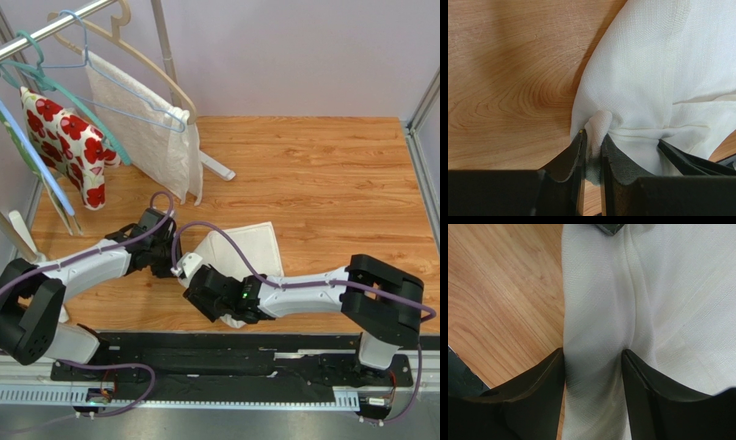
From where this photo was taken, how far away is the napkin at (708, 285)? [m] A rough figure will do.
=> 0.15 m
How far laterally do the gripper fingers have to travel to be aligned with the napkin at (708, 285)? [m] A rough figure will do.
=> right: 0.08 m
